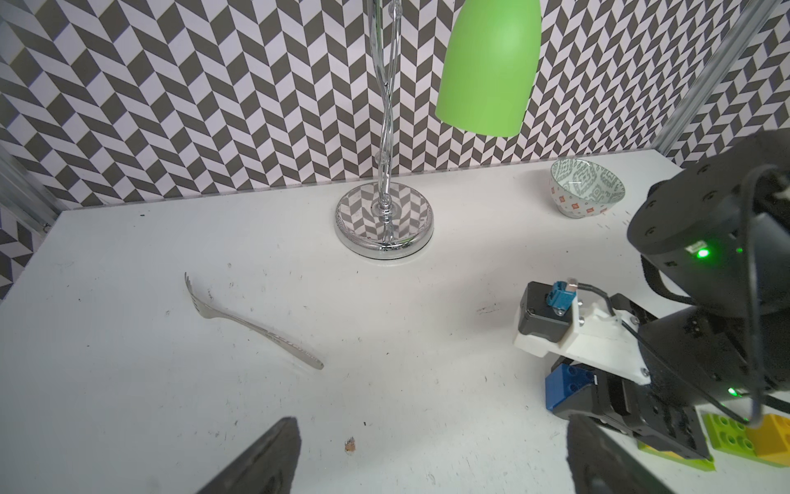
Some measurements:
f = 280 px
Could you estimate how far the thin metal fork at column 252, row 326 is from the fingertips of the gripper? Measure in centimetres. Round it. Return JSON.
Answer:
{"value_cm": 26}
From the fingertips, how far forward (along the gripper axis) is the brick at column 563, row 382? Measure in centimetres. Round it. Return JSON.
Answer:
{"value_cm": 12}
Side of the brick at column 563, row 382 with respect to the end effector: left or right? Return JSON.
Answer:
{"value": "right"}
